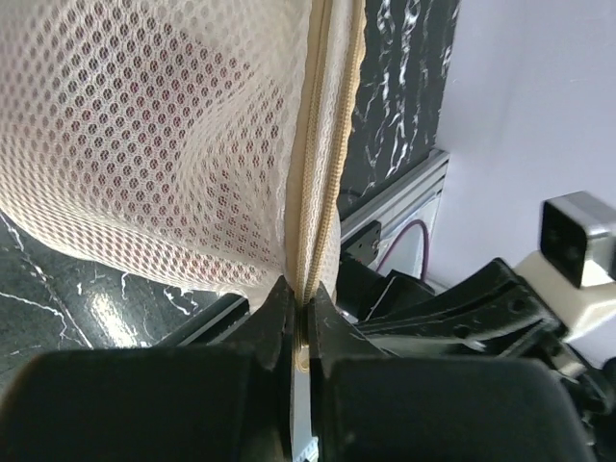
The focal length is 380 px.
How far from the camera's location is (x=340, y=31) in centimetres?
10.1

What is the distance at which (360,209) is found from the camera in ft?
1.67

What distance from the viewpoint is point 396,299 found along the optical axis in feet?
1.34

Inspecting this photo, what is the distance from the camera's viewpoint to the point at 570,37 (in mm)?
442

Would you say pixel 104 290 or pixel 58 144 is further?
pixel 104 290

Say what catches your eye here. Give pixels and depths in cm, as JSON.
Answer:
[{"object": "laundry bag", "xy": [144, 135], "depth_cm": 15.3}, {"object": "beige zip tape", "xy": [322, 144], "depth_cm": 10.5}]

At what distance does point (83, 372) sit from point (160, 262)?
14.6 cm

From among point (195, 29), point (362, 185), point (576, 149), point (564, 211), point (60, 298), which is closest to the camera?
point (195, 29)

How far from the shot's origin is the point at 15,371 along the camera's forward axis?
0.23m

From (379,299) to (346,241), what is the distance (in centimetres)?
9.8

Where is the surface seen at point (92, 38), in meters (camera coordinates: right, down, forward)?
(-0.079, -0.072, 0.136)

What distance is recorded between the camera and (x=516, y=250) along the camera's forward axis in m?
0.65

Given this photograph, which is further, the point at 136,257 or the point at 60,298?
the point at 60,298

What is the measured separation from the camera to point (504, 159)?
0.58 metres

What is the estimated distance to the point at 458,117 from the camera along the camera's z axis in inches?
23.16

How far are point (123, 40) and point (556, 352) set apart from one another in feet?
0.80

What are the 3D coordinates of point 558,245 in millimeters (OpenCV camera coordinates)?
(142, 6, 212)

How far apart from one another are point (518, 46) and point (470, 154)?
0.17 meters
